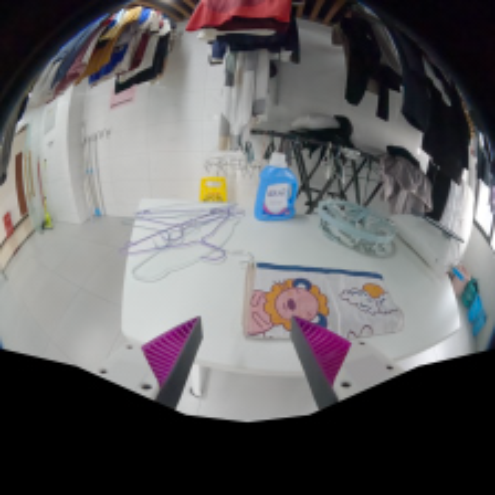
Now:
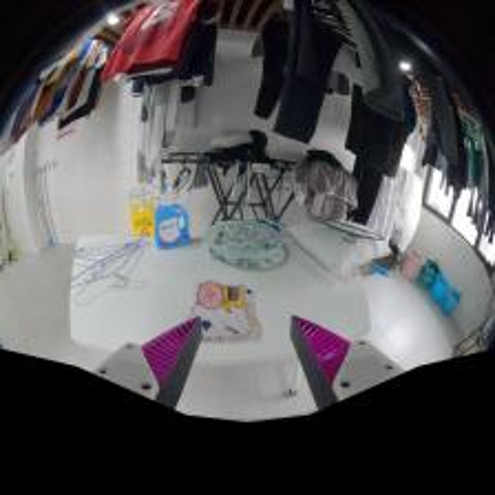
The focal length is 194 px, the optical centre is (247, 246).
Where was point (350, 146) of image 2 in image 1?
[425, 148]
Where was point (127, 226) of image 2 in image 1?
[191, 202]
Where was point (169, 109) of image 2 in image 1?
[258, 77]
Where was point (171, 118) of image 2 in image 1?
[261, 86]
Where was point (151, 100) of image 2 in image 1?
[237, 66]
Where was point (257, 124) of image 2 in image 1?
[341, 111]
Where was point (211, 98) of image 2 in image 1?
[291, 79]
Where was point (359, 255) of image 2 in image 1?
[452, 253]
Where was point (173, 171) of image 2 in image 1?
[259, 143]
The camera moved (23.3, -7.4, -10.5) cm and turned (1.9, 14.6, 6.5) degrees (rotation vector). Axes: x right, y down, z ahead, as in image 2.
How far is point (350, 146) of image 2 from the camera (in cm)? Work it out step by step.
In image 1: (425, 148)
Lens distortion: too large to triangulate
Depth ≈ 125.2 cm
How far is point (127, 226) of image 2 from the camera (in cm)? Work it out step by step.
In image 1: (191, 202)
Lens distortion: too large to triangulate
Depth ≈ 178.4 cm
